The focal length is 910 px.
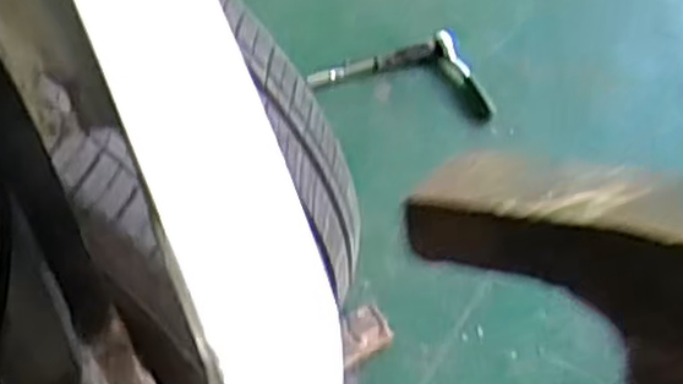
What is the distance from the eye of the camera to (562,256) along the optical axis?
14.7 cm

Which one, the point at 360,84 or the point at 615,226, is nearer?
the point at 615,226

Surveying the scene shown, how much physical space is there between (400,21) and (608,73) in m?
0.303

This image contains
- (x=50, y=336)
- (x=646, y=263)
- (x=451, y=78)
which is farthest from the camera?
(x=451, y=78)

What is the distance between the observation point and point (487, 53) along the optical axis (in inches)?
50.99

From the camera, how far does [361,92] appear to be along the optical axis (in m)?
1.228

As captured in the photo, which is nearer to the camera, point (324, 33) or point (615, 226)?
point (615, 226)

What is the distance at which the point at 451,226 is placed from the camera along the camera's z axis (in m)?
0.160

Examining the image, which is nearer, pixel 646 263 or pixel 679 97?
pixel 646 263

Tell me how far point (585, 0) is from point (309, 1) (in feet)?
1.318

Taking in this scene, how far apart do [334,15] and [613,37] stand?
1.319 ft

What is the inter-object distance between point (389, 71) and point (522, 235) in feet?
3.590

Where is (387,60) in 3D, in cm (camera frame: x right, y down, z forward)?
(6.2, -17.9, 122.8)

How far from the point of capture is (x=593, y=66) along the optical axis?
1.287 meters

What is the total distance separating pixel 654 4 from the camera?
130.0 cm

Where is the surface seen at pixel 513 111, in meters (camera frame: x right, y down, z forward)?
(0.239, -0.112, 1.263)

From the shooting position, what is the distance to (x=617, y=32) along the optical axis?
1.298 m

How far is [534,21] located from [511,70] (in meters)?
0.085

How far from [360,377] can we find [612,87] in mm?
552

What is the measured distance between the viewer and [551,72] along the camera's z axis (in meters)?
1.285

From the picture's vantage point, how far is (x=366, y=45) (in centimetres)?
129.9

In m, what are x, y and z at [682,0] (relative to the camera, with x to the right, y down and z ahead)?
(0.488, -0.274, 1.300)

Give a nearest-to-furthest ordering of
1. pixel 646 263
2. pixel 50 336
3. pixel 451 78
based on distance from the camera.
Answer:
pixel 646 263
pixel 50 336
pixel 451 78
